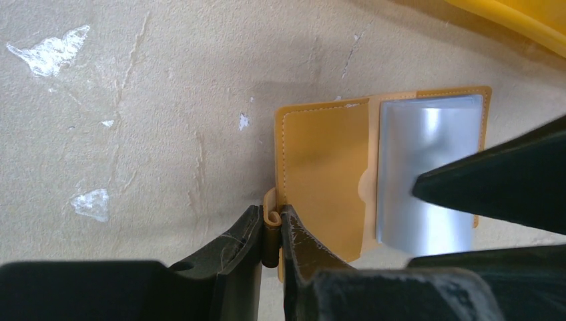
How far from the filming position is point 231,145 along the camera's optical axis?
15.4 centimetres

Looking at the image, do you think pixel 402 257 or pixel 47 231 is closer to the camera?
pixel 47 231

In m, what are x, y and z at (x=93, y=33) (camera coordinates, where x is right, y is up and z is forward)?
(-0.084, 0.056, 0.123)

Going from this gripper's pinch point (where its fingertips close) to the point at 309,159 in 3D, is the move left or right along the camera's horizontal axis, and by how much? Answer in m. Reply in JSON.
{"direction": "right", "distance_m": 0.019}

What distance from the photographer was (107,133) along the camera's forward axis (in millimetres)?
135

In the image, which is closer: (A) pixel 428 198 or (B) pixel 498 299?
(B) pixel 498 299

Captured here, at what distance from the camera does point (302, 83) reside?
0.157 meters

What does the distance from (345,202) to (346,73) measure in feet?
0.243

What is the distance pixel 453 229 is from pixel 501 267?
105 mm

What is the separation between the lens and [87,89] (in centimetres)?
12.8

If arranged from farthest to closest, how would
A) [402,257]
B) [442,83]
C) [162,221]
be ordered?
[402,257], [442,83], [162,221]

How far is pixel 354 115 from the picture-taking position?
157 mm

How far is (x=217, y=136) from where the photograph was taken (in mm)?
150

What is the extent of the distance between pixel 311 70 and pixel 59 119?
123 millimetres

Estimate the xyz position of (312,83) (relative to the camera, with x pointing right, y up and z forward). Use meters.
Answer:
(0.014, 0.044, 0.158)

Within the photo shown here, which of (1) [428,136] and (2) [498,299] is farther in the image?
(1) [428,136]

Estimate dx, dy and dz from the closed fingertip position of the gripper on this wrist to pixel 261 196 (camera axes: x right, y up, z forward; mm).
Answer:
(-7, 6, 18)

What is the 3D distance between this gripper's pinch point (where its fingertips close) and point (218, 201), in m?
0.033

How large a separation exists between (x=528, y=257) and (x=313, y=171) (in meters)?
0.094

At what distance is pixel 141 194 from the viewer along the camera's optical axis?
0.479 ft

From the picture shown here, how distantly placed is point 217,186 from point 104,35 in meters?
0.087

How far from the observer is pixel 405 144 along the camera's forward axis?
16.5cm

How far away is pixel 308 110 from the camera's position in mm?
142

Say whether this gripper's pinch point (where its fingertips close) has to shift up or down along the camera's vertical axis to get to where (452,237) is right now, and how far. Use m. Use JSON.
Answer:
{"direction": "down", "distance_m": 0.020}

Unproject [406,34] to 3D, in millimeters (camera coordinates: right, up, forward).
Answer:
(71, 76, 168)

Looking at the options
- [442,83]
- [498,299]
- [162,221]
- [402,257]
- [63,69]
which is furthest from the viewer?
[402,257]

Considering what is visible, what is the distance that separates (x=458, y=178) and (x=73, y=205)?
0.578 feet
